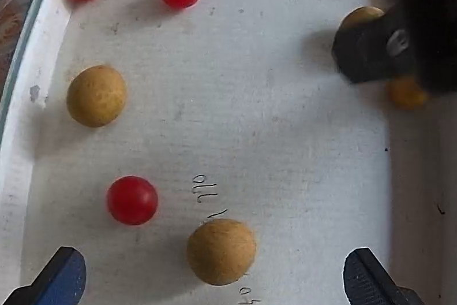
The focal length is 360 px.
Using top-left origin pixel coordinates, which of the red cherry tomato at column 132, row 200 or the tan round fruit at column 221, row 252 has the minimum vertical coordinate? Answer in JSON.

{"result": "the red cherry tomato"}

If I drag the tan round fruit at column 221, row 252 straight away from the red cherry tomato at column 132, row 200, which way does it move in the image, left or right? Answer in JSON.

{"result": "right"}

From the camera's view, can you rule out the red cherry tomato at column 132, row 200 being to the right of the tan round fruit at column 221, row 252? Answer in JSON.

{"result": "yes"}

